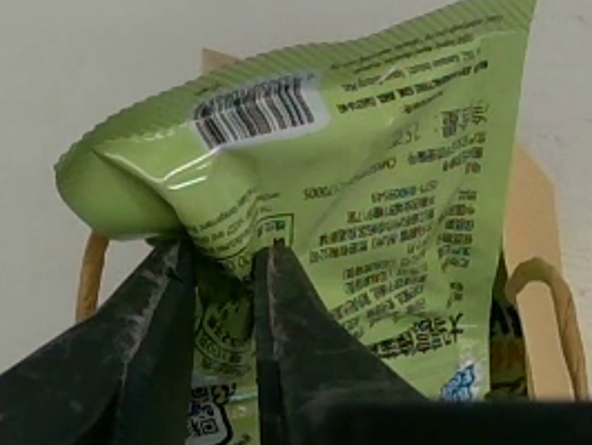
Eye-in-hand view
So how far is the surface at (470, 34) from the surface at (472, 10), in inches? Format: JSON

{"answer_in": 0.2}

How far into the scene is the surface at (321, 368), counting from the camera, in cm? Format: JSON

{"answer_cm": 9.1}

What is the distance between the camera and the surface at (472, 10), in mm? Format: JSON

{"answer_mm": 151}

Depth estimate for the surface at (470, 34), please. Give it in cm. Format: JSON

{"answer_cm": 14.9}

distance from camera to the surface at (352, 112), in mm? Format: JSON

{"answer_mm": 141}

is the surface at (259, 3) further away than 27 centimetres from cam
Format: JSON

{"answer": true}

